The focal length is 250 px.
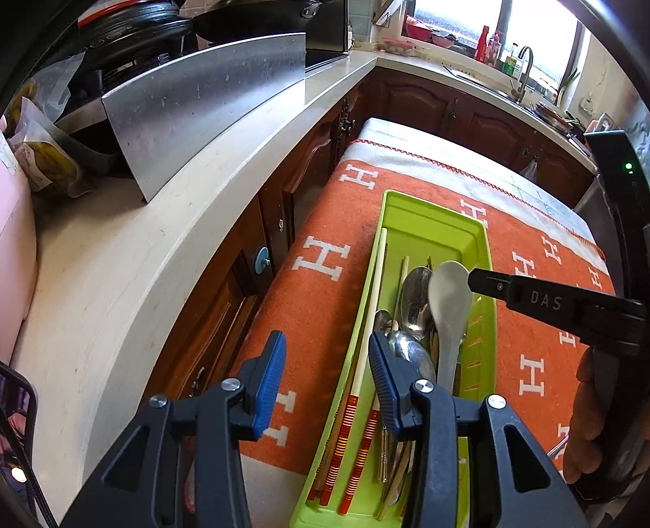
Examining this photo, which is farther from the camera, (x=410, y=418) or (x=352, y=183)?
(x=352, y=183)

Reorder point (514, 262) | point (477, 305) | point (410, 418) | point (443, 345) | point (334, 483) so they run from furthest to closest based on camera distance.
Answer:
point (514, 262)
point (477, 305)
point (443, 345)
point (334, 483)
point (410, 418)

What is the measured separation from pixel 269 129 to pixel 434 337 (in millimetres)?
237

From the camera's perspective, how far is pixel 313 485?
5.17 inches

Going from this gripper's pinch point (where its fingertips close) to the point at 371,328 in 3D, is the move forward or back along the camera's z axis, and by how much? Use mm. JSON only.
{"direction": "forward", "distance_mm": 57}

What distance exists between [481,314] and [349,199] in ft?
0.65

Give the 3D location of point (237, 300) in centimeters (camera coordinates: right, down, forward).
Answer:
(-11.0, 3.1, 30.5)

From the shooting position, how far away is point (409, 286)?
0.20m

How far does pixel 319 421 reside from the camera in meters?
0.17

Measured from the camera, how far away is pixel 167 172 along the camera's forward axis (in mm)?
152

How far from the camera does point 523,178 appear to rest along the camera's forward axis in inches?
16.41

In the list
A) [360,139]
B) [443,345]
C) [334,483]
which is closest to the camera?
[334,483]

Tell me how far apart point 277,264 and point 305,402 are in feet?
0.79

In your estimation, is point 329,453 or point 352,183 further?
point 352,183

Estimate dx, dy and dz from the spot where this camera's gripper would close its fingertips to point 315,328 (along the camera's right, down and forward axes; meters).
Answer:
(-0.007, 0.009, 0.076)

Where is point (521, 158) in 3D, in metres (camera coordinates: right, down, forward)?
(0.825, -0.491, 0.711)

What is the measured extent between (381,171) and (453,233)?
0.483 feet

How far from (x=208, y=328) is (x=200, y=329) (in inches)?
0.69

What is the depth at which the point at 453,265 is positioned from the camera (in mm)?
187

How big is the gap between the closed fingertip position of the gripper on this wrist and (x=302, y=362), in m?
0.07

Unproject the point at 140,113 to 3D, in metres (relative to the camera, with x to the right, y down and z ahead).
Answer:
(-0.119, -0.106, 0.103)

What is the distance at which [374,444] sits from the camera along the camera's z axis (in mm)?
155

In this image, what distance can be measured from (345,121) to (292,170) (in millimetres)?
326

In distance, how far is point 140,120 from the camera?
0.11m

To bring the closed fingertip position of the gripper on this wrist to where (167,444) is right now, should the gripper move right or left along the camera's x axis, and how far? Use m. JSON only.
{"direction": "left", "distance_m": 0.047}

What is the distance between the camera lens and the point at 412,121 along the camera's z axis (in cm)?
79.5
